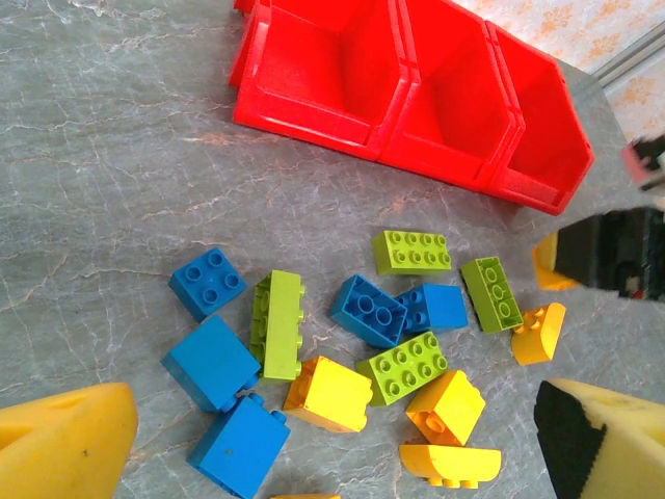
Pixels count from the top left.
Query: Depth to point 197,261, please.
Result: 0.239 m
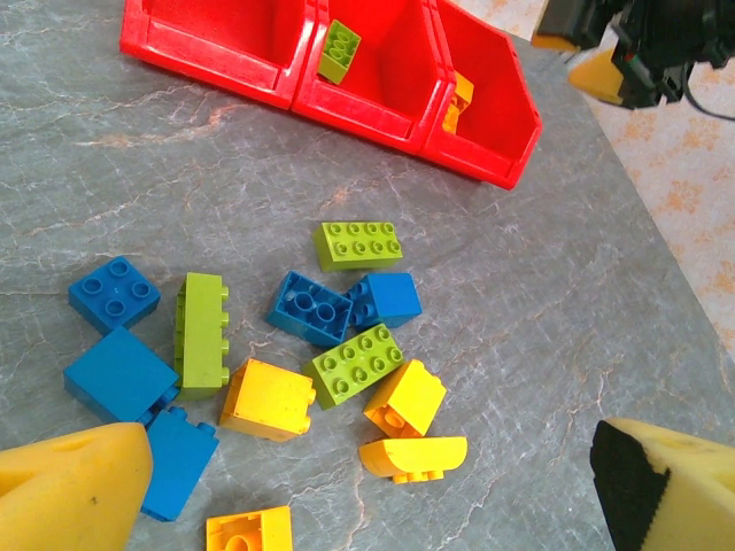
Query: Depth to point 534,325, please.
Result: 0.428 m
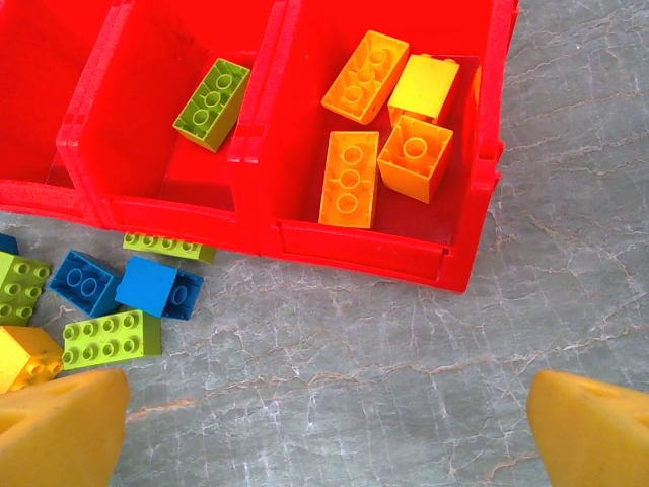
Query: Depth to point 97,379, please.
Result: 0.083 m
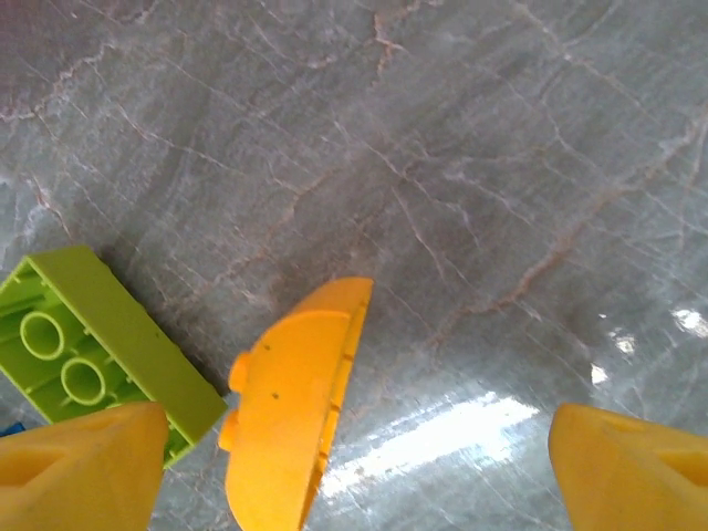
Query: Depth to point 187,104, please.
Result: 0.115 m
